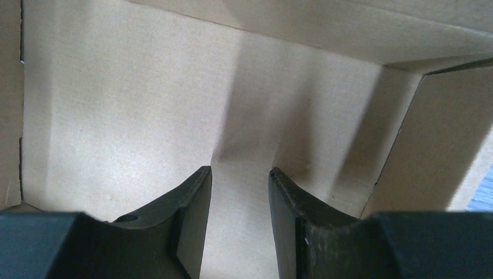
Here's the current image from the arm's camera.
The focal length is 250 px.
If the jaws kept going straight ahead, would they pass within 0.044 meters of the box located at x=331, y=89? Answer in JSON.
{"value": false}
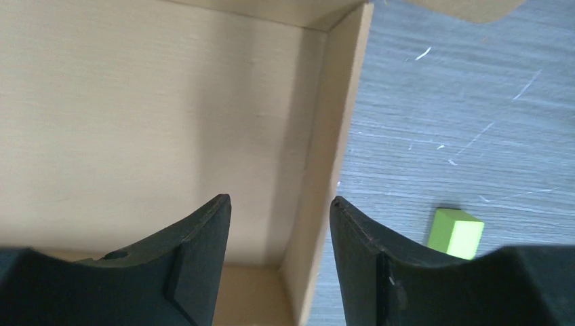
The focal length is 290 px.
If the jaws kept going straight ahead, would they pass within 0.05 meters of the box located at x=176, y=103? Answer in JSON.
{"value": false}
